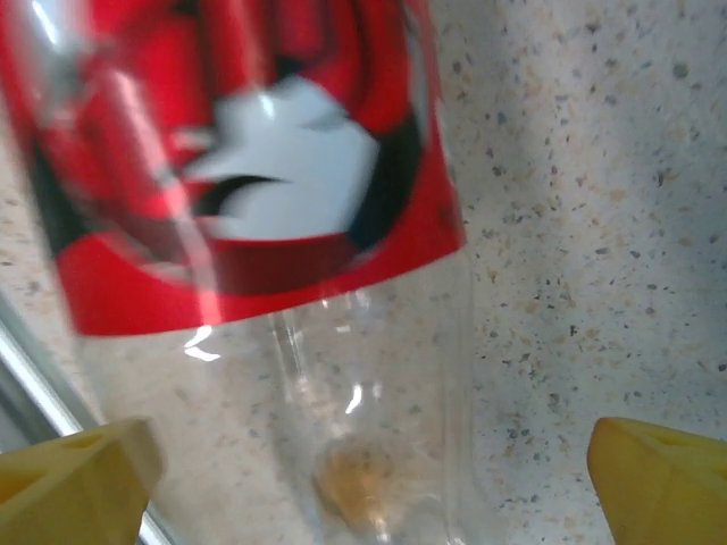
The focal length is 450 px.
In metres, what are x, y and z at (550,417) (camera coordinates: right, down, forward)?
(0.052, 0.039, 0.124)

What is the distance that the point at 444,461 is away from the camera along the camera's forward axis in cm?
13.0

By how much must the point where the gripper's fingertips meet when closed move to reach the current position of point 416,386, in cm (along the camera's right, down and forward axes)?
(1.3, -0.4, 3.3)

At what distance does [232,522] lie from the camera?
5.60 inches

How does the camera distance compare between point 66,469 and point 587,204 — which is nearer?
point 66,469

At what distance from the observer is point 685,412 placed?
0.120 m

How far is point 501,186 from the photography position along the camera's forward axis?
112 mm

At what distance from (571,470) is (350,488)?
0.065 meters

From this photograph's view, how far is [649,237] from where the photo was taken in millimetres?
111

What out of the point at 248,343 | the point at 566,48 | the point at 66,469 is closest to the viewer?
the point at 66,469

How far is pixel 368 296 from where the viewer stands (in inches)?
4.77

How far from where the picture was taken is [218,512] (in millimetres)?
142

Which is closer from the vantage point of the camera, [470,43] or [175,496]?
[470,43]

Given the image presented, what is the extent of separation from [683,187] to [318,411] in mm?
113

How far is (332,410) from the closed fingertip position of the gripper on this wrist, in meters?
0.039

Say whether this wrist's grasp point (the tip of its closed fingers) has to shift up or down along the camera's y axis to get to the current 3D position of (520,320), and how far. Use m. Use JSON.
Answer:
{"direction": "up", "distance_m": 0.023}

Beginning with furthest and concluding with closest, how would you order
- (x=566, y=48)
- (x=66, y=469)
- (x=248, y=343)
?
1. (x=248, y=343)
2. (x=566, y=48)
3. (x=66, y=469)

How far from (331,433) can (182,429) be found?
46mm

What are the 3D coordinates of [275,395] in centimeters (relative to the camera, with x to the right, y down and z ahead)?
(-2.6, 3.5, 13.0)

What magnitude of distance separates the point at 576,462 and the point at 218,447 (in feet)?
0.348

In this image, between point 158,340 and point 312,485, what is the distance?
0.064 metres

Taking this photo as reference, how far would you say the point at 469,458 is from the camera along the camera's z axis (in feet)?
0.424

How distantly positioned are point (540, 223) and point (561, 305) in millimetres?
23

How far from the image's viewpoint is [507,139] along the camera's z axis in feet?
0.358

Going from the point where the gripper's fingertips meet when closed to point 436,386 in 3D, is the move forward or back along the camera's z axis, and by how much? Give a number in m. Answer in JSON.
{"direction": "forward", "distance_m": 0.032}

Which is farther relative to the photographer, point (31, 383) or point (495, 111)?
point (31, 383)

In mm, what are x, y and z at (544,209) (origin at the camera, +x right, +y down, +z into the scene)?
(45, -17, 112)
